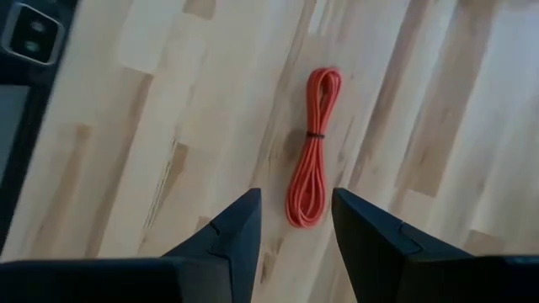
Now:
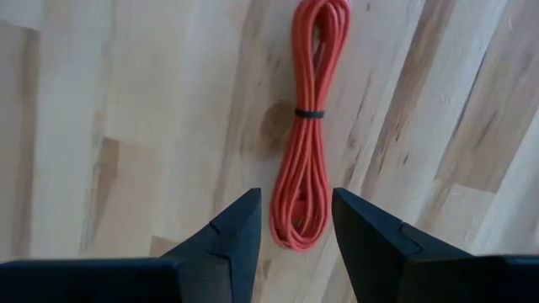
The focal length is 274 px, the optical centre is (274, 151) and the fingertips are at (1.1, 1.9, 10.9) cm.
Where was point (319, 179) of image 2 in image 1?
[320, 178]
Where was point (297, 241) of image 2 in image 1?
[304, 220]
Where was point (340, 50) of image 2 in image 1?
[335, 99]
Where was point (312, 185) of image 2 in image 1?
[315, 182]
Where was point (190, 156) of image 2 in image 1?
[235, 159]
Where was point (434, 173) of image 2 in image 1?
[395, 181]
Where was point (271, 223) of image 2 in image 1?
[286, 208]
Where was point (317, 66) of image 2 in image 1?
[321, 108]
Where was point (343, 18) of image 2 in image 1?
[337, 81]
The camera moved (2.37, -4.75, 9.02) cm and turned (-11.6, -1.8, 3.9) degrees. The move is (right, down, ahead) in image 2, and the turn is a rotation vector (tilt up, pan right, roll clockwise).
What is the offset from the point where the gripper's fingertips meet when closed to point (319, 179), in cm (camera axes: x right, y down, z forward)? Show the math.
Match in image 1: (320, 178)
Lens distortion: small
Corrected for the turn = (320, 178) rotated by (11.6, 1.8, -3.9) degrees = (329, 119)
Disparity in y = 119 - 179 = -60 px
Pixels from centre = 119 - 151 = -32 px
Depth = (focal length * move down - pixels from centre * move ahead) / disparity = (274 * (-4.75) - (-32) * 9.02) / (-60) = (-1301.5 - (-288.64)) / (-60) = -1012.86 / (-60) = 16.9 cm
Right of the camera = (x - centre x) * depth / focal length = (319 - 274) * 16.9 / 274 = 2.8 cm
Down from the camera = (y - centre y) * depth / focal length = (179 - 151) * 16.9 / 274 = 1.7 cm
From the fingertips = (right, down, depth) - fingertips = (2.8, 1.7, 16.9) - (1.1, 1.9, 10.9) = (1.7, -0.2, 6.0) cm
Between the fingers? no
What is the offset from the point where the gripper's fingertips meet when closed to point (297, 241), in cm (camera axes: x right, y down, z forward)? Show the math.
Match in image 1: (304, 220)
Lens distortion: small
Corrected for the turn = (304, 220) rotated by (11.6, 1.8, -3.9) degrees = (314, 161)
Disparity in y = 161 - 241 = -80 px
Pixels from centre = 161 - 151 = 10 px
Depth = (focal length * move down - pixels from centre * move ahead) / disparity = (274 * (-4.75) - 10 * 9.02) / (-80) = (-1301.5 - 90.2) / (-80) = -1391.7 / (-80) = 17.4 cm
Right of the camera = (x - centre x) * depth / focal length = (297 - 274) * 17.4 / 274 = 1.5 cm
Down from the camera = (y - centre y) * depth / focal length = (241 - 151) * 17.4 / 274 = 5.7 cm
From the fingertips = (right, down, depth) - fingertips = (1.5, 5.7, 17.4) - (1.1, 1.9, 10.9) = (0.4, 3.8, 6.5) cm
Between the fingers? no
